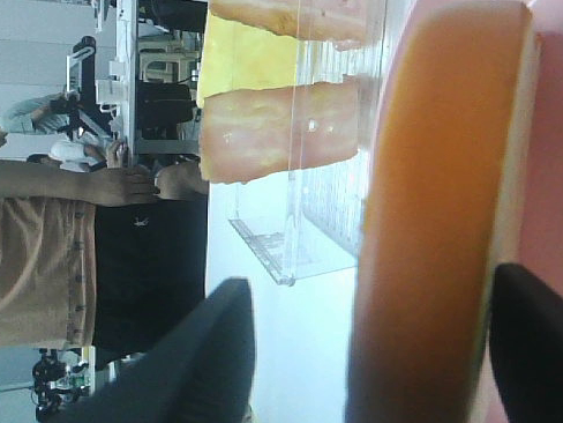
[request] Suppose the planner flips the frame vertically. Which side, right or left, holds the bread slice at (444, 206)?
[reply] right
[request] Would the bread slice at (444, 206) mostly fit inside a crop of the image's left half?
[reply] no
